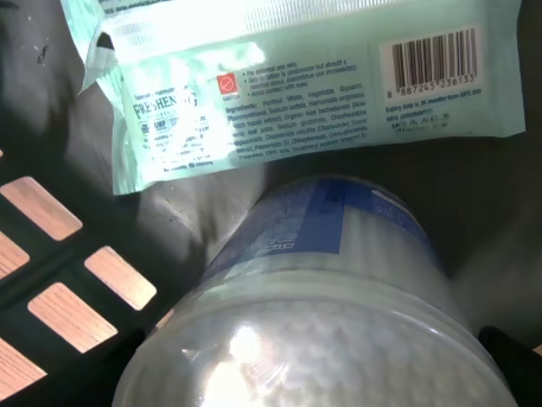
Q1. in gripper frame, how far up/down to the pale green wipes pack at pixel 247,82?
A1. You'd move 5.8 centimeters up.

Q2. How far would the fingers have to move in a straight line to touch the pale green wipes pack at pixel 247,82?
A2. About 7.4 centimeters straight-line.

